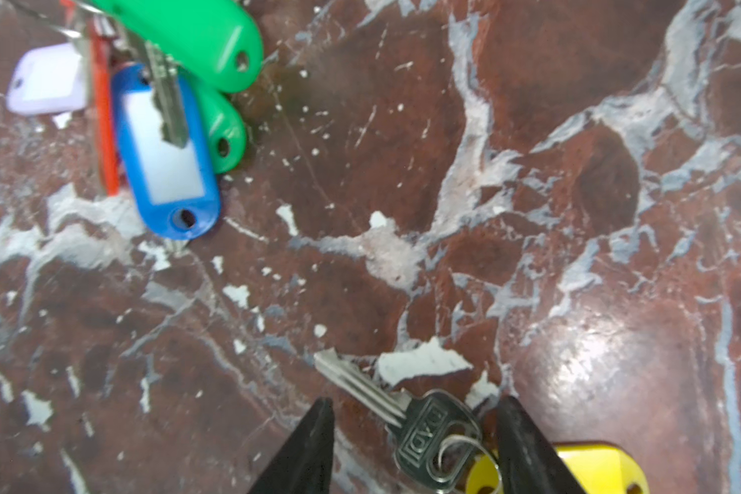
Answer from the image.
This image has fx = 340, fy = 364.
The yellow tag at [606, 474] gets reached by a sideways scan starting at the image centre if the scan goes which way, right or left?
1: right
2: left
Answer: 1
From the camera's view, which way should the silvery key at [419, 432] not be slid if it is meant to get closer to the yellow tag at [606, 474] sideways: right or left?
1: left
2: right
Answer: 1
